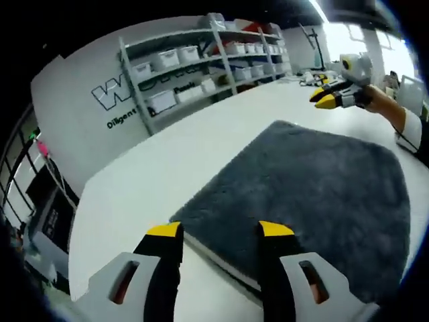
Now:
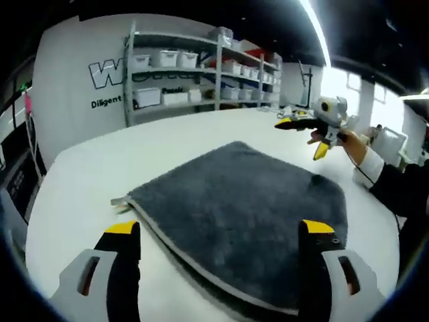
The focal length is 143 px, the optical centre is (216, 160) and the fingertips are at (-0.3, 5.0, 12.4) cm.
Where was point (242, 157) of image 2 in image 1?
[290, 138]
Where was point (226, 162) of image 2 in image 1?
[275, 149]
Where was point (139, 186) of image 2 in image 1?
[181, 208]
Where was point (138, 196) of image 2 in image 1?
[183, 220]
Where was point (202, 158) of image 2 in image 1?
[248, 150]
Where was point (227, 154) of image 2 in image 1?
[273, 139]
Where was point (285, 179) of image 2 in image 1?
[343, 155]
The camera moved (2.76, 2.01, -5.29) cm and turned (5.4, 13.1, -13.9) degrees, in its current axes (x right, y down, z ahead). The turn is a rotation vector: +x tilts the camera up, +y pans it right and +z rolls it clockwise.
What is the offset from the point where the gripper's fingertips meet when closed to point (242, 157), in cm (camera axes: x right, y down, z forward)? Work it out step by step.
Same point in image 1: (290, 138)
Lens distortion: too large to triangulate
Depth by eye ≈ 35.6 cm
Right of the camera ≈ 6.6 cm
Down from the camera ≈ -0.9 cm
Offset = (right, down, depth) - fingertips = (6.6, -0.9, 35.6) - (-0.3, 5.0, 12.4) = (6.9, -5.9, 23.2) cm
Between the fingers? no
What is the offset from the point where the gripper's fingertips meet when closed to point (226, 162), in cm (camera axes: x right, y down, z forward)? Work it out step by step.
Same point in image 1: (275, 149)
Lens distortion: too large to triangulate
Depth by eye ≈ 32.9 cm
Right of the camera ≈ 2.1 cm
Down from the camera ≈ 0.4 cm
Offset = (right, down, depth) - fingertips = (2.1, 0.4, 32.9) - (-0.3, 5.0, 12.4) = (2.4, -4.6, 20.5) cm
Between the fingers? no
